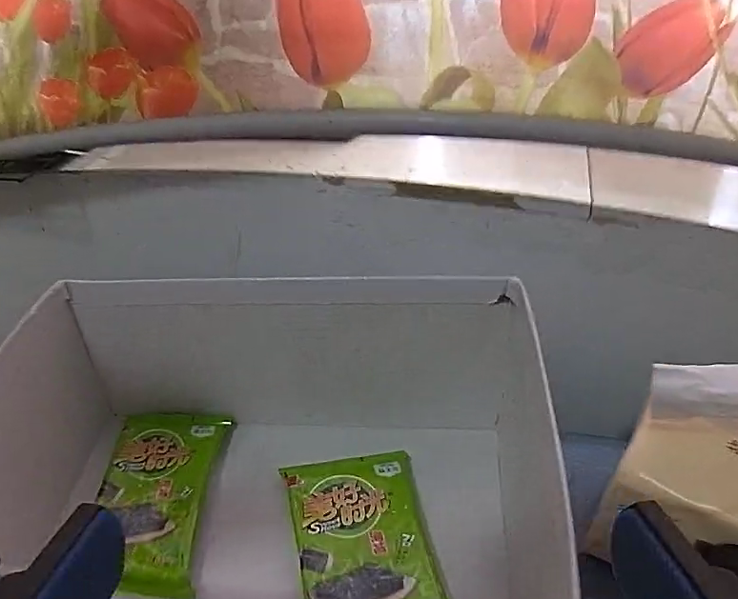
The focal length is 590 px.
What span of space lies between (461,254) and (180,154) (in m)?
0.264

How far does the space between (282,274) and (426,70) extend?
0.213 m

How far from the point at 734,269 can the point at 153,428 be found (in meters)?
0.424

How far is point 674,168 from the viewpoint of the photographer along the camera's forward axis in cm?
44.1

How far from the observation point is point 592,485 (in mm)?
342

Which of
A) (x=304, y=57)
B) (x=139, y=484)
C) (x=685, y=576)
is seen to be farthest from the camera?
(x=304, y=57)

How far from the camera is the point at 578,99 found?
0.348m

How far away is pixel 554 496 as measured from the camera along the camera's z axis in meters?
0.204

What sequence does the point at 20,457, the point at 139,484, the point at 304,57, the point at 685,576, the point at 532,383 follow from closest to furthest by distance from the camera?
the point at 685,576 < the point at 532,383 < the point at 20,457 < the point at 139,484 < the point at 304,57

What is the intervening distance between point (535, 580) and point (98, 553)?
188 millimetres

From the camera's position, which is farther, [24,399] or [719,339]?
[719,339]

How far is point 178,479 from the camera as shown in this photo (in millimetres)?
334

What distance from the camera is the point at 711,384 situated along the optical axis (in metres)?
0.225

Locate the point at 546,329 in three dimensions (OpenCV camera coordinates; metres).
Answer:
(0.136, 0.022, 0.436)

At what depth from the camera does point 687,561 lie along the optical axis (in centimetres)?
7.7

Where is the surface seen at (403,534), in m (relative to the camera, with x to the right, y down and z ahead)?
(0.019, 0.127, 0.298)

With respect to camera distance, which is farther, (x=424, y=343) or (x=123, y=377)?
(x=123, y=377)

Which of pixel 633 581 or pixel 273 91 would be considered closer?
pixel 633 581

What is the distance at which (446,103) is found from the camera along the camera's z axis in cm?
36.9

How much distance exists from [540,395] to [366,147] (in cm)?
29.4

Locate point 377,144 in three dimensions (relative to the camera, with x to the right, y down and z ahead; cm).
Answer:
(0.7, -13.0, 47.9)

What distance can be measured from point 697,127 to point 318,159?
28.5 cm

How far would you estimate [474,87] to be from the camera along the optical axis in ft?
1.178
